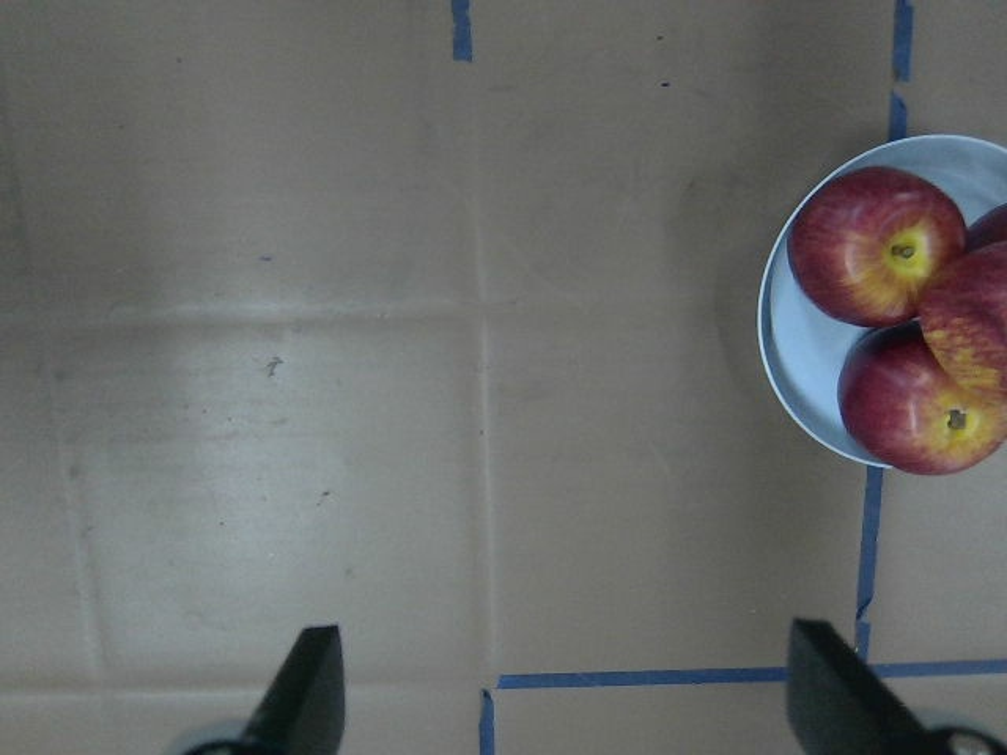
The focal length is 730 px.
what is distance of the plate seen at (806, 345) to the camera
0.411 m
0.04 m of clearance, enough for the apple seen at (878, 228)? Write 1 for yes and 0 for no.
0
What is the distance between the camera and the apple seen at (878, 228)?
0.336 m
